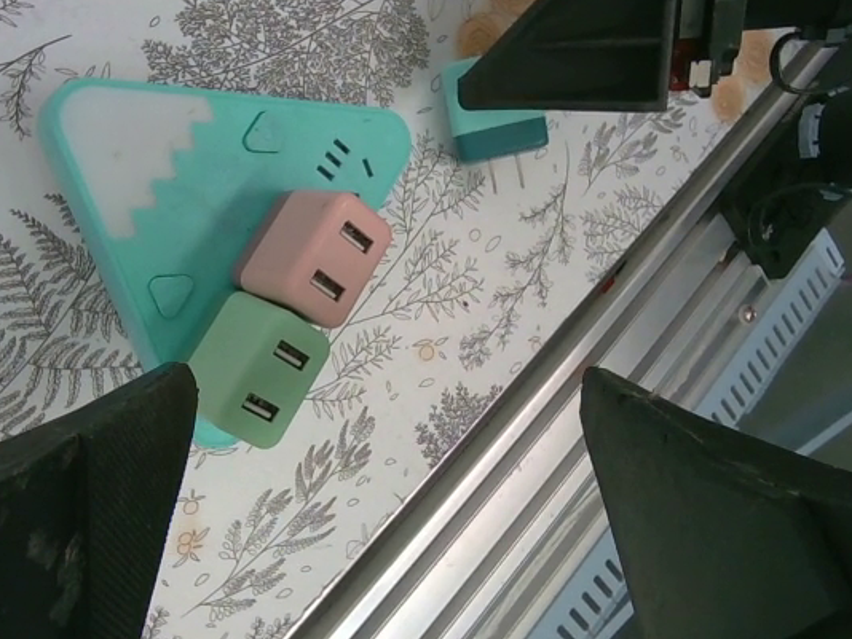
Suppose the pink cube plug at (315, 258) is rotated so it points at the teal triangular plastic socket block at (149, 187). Does it then point right or left in the camera's view?
(a) right (b) left
(b) left
Looking from the camera, should the label 'the teal triangular plastic socket block at (149, 187) is on the left of the pink cube plug at (315, 258)' be rejected?
(a) no (b) yes
(a) no
Which of the green cube plug at (259, 370) or the pink cube plug at (315, 258) survives longer if the picture is cropped upward from its bottom?
(a) the green cube plug (b) the pink cube plug
(b) the pink cube plug
